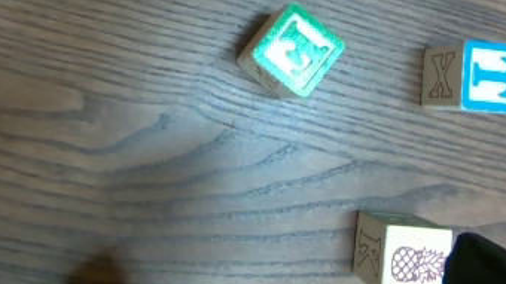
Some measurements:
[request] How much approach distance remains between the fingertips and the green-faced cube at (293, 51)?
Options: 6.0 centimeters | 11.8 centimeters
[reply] 11.8 centimeters
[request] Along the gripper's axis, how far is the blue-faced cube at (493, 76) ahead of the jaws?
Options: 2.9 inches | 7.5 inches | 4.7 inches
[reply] 4.7 inches
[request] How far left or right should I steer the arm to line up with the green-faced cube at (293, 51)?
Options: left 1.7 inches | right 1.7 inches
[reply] right 1.7 inches
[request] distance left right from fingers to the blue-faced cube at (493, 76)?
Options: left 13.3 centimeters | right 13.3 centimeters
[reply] right 13.3 centimeters
